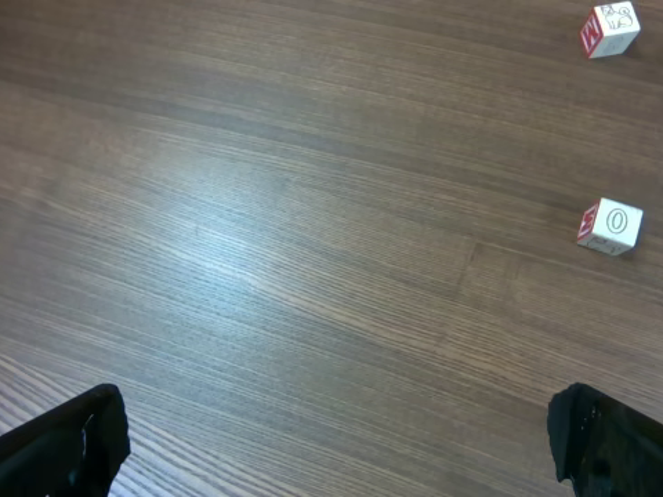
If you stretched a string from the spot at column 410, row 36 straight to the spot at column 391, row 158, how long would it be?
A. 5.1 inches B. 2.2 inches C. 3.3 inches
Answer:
A. 5.1 inches
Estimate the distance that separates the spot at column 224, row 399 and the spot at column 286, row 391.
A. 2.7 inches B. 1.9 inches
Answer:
B. 1.9 inches
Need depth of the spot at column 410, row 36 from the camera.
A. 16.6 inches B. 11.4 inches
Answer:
A. 16.6 inches
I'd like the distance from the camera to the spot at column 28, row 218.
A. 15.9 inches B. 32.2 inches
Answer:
A. 15.9 inches
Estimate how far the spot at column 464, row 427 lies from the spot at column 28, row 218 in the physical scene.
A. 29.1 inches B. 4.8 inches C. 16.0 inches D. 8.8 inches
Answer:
C. 16.0 inches
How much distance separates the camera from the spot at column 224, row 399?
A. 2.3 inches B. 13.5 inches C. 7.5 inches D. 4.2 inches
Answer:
B. 13.5 inches
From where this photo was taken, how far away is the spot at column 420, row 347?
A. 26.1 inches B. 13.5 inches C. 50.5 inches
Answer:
B. 13.5 inches
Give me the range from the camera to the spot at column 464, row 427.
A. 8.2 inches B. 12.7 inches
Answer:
B. 12.7 inches
